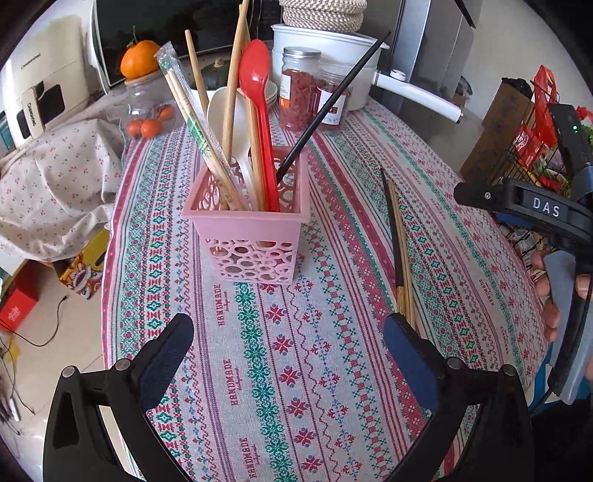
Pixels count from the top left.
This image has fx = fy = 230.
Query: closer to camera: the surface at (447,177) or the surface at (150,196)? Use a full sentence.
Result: Weighing the surface at (447,177) against the surface at (150,196) for camera distance, the nearer is the surface at (150,196).
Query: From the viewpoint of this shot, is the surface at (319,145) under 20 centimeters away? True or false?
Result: false
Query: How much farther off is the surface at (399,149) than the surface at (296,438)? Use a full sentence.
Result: The range offset of the surface at (399,149) beyond the surface at (296,438) is 22.5 centimeters.
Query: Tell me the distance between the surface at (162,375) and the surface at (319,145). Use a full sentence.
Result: The distance from the surface at (162,375) to the surface at (319,145) is 36.0 centimeters.
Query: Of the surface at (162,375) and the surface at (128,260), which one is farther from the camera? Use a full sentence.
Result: Comparing how far the surface at (128,260) and the surface at (162,375) are from the camera, the farther is the surface at (128,260).
